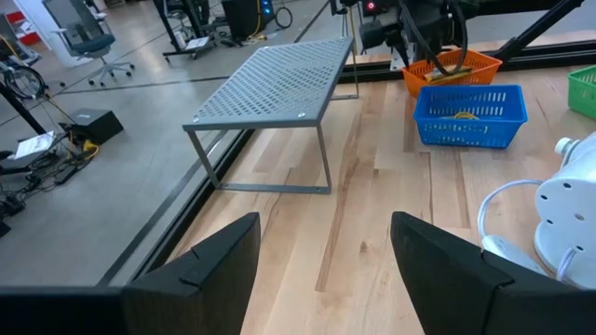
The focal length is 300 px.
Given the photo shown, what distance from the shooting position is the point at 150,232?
177.1 cm

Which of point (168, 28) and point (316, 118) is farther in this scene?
point (168, 28)

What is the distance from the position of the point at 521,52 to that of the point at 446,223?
1.669 feet

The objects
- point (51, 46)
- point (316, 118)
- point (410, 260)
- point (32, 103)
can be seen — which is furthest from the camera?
point (51, 46)

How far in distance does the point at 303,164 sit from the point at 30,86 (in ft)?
10.997

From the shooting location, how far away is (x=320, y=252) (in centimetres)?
39.1

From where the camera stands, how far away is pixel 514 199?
388mm

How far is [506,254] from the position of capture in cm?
28.9

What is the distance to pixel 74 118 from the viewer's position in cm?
289.3

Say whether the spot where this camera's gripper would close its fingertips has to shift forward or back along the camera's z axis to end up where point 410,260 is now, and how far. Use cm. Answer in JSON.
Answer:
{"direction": "back", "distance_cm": 1.7}

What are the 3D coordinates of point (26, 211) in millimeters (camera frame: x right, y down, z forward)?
(-2042, 310, 2220)

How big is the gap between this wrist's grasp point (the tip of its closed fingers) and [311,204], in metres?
0.353

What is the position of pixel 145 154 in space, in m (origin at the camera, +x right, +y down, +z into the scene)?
(-1.285, -0.134, 2.489)

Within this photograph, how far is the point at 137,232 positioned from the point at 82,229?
446 mm

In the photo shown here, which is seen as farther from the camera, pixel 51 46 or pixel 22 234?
pixel 51 46

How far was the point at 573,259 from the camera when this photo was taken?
290mm

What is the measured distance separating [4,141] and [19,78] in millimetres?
916

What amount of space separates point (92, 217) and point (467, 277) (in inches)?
95.12

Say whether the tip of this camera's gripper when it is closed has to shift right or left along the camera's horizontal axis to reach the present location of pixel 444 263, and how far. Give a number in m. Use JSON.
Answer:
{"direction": "right", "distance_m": 0.026}

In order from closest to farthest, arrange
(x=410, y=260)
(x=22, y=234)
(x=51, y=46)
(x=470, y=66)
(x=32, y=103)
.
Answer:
(x=410, y=260) → (x=470, y=66) → (x=22, y=234) → (x=32, y=103) → (x=51, y=46)

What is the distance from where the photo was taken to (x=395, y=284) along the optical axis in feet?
1.105

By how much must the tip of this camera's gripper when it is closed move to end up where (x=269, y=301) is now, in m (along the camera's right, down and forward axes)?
(-0.047, 0.136, 0.244)

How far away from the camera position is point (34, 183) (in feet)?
8.081

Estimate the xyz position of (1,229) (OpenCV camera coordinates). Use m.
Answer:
(-2.024, 0.401, 2.021)

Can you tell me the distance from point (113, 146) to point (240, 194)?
8.928 feet

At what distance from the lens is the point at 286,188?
500 mm

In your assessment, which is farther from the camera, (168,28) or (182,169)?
(168,28)
